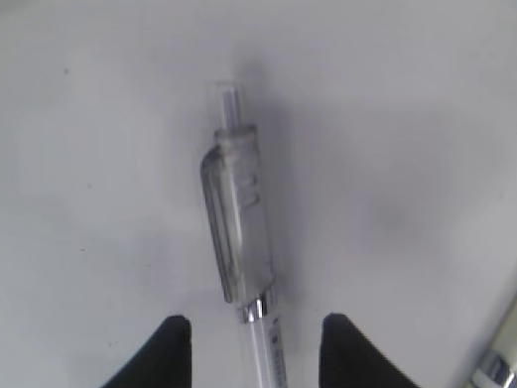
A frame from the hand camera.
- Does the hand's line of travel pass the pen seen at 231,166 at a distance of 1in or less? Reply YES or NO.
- NO.
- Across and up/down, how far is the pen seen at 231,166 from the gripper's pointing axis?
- Left 0.2in and up 1.7in.
